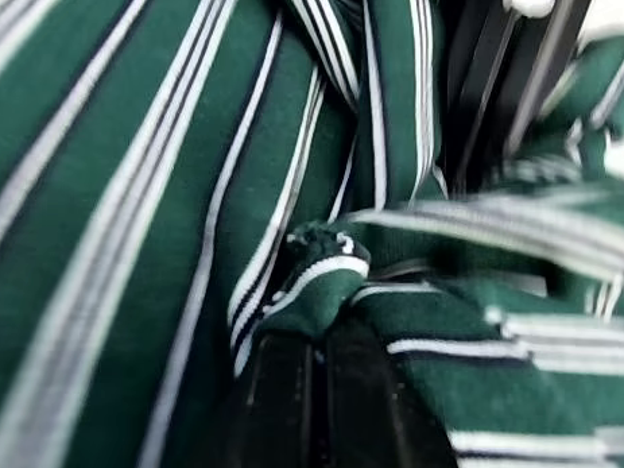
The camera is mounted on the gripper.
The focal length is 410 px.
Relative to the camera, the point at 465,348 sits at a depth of 72 millimeters.
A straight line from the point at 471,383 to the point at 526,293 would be 33 millimeters long.
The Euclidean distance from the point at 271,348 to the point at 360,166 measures 65 millimeters.
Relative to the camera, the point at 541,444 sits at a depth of 63 millimeters.
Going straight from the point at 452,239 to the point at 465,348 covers 32 millimeters.
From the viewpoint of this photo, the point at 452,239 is 96 millimeters away.
